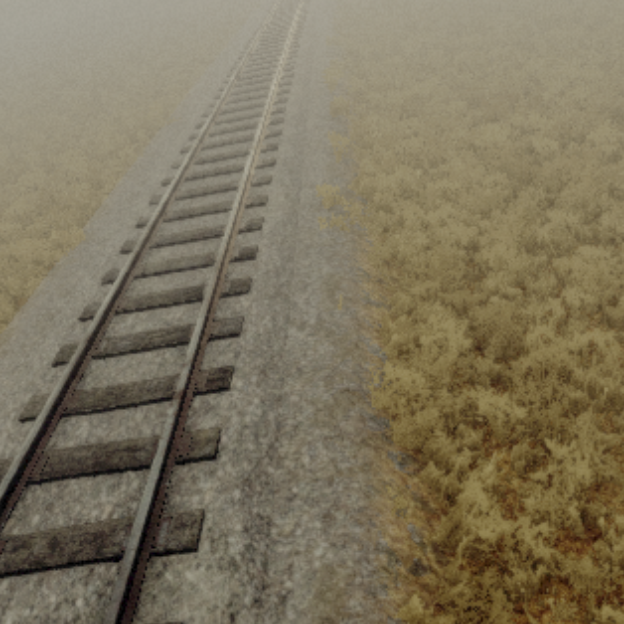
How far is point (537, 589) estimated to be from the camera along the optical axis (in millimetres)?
5059

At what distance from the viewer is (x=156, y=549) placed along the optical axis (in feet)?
17.5

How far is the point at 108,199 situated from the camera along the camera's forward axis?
14449 millimetres

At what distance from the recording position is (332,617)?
4.70 metres

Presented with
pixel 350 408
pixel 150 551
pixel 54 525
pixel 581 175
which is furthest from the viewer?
pixel 581 175

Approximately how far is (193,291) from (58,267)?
378 cm

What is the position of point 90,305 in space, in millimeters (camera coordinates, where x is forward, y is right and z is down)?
(9543, -3257, -90)

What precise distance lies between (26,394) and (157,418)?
2.06m

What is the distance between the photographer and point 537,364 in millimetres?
6671

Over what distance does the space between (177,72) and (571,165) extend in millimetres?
20590

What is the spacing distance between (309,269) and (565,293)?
366 centimetres

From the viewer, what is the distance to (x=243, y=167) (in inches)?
538

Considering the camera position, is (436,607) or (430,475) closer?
(436,607)

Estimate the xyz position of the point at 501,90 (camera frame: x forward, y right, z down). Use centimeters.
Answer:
(1652, 494, -572)

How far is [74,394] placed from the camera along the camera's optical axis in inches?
299

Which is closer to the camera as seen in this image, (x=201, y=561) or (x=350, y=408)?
(x=201, y=561)

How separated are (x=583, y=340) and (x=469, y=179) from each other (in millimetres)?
5751

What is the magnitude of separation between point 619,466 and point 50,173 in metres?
17.2

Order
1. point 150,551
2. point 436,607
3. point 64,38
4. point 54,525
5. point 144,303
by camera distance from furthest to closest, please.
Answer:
point 64,38 → point 144,303 → point 54,525 → point 150,551 → point 436,607

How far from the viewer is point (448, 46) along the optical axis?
2162cm

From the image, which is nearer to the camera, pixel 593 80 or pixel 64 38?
pixel 593 80

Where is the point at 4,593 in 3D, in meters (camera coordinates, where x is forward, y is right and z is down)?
(5.35, -2.57, 2.36)

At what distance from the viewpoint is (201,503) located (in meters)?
5.75
